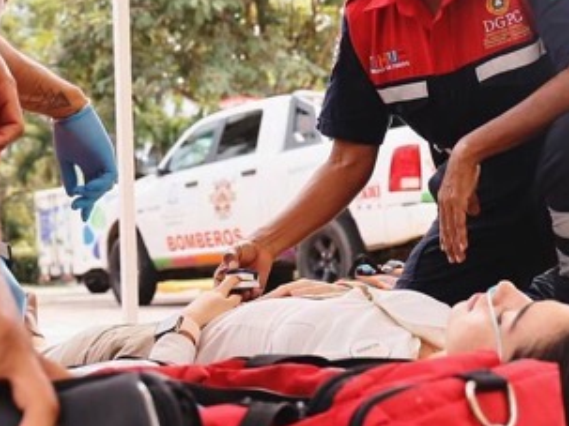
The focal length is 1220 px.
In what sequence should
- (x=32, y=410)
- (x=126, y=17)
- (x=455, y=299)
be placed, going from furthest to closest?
1. (x=126, y=17)
2. (x=455, y=299)
3. (x=32, y=410)

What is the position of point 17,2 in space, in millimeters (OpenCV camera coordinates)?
(-3821, -3014, 17309)

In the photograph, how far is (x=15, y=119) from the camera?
183 cm

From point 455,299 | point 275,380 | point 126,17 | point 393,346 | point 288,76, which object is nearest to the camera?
point 275,380

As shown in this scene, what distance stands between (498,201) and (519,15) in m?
0.44

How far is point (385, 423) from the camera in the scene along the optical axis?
1.29 meters

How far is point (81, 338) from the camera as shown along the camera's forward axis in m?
2.82

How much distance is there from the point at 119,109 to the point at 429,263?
101cm

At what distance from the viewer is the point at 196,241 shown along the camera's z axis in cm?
901

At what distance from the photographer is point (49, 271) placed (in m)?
13.5

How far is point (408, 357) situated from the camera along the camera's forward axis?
91.2 inches

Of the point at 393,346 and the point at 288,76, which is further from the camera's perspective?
the point at 288,76

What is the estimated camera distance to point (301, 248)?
8.15 metres

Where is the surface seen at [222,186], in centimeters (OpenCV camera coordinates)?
(-44, -19, 873)

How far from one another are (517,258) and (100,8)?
40.5 ft

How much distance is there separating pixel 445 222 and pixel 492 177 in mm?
406

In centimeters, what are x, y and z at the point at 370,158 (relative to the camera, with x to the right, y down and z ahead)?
(22, -14, 318)

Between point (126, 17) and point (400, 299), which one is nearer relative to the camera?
point (400, 299)

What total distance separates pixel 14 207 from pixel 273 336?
17770 millimetres

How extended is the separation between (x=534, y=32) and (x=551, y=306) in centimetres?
108

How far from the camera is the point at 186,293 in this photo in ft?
35.5

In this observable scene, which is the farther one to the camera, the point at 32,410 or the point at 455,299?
the point at 455,299

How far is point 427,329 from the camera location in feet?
7.87
